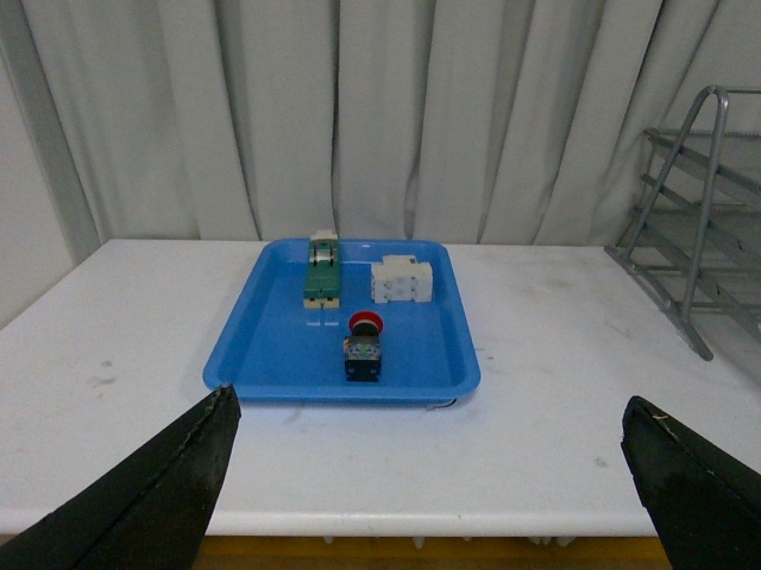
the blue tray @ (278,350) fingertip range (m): 0.448
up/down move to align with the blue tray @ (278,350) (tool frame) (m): 0.253 down
